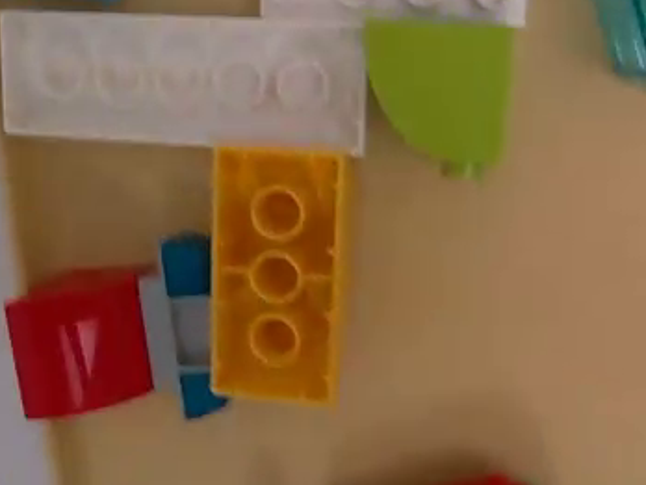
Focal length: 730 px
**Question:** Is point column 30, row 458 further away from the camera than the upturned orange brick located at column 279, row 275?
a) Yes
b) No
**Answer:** a

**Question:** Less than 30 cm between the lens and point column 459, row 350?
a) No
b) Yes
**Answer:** b

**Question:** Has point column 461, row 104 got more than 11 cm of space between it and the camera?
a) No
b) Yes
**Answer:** b

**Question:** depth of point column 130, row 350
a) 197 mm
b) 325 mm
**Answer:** a

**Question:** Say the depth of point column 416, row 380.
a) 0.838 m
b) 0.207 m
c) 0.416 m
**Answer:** b

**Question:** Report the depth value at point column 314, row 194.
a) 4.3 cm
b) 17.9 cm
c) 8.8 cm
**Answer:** b

